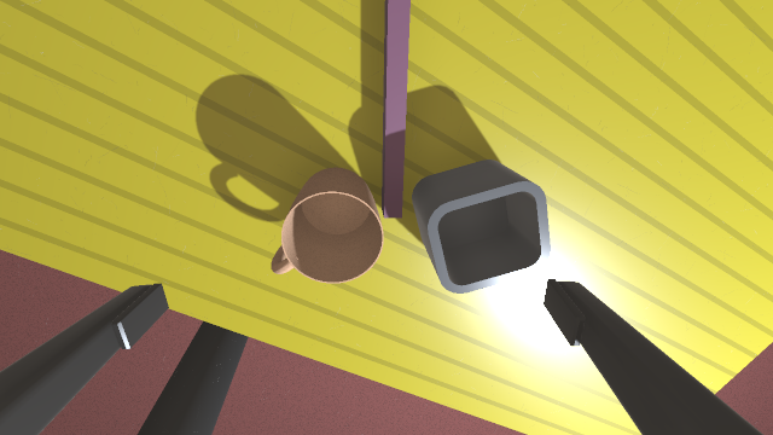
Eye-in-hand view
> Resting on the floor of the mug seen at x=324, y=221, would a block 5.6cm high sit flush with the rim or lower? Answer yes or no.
Yes
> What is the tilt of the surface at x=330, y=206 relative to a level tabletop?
0°
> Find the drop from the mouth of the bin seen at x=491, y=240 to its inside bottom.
6.8cm
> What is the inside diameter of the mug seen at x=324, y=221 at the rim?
7.5cm
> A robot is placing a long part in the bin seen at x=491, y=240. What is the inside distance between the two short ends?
8.2cm
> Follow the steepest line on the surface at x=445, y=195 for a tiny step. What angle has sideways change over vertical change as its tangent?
0°
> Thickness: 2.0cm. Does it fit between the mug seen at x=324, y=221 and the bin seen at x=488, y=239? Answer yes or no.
Yes
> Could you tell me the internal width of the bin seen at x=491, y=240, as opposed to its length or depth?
7.2cm
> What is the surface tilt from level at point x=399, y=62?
0°
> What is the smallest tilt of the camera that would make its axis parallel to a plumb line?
23°
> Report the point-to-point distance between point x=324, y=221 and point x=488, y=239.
16.9cm
